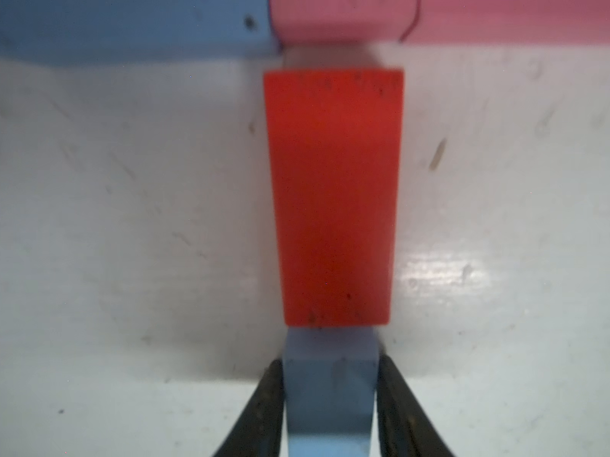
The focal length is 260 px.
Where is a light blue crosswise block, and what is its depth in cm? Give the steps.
Position in the image: (336, 406)
Endpoints: (285, 392), (374, 392)
Size in the image = 374 - 285 = 89 px
True size ≈ 2.7 cm
Distance from the camera = focal length · true size / size in the image = 260 · 2.7 / 89 = 7.9 cm
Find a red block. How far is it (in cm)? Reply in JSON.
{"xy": [319, 206], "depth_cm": 5.7}
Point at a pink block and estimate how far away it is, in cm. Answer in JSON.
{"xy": [451, 21], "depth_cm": 5.1}
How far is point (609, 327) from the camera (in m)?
0.084
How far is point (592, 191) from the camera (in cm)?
6.8
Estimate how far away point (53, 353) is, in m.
0.087
